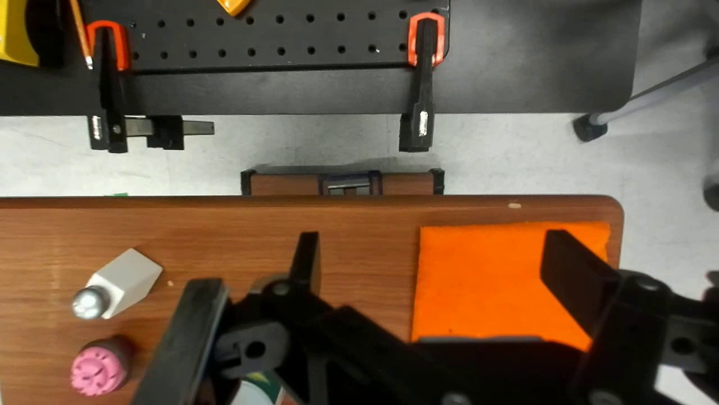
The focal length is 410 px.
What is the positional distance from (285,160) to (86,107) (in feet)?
2.807

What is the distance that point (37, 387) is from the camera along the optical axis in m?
0.437

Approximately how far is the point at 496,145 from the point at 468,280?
896 mm

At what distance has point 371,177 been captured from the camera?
1138 millimetres

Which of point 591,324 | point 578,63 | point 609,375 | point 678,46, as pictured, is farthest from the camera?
point 678,46

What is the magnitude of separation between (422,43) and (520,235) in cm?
18.1

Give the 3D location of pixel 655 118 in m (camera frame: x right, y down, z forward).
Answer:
(0.808, -0.237, 1.137)

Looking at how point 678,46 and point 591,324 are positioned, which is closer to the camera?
point 591,324

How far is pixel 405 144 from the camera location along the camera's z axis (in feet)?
1.167

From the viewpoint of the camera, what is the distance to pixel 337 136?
3.986ft

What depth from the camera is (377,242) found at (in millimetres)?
378

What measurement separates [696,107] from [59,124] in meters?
1.894

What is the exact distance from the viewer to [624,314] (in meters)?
0.097

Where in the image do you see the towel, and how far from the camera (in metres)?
(482, 281), 0.365 metres

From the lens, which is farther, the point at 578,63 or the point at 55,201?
the point at 55,201

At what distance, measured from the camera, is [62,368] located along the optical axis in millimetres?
431

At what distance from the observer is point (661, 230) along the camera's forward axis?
3.937 feet

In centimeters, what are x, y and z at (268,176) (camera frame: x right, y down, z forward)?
(-27.0, -8.0, 119.6)
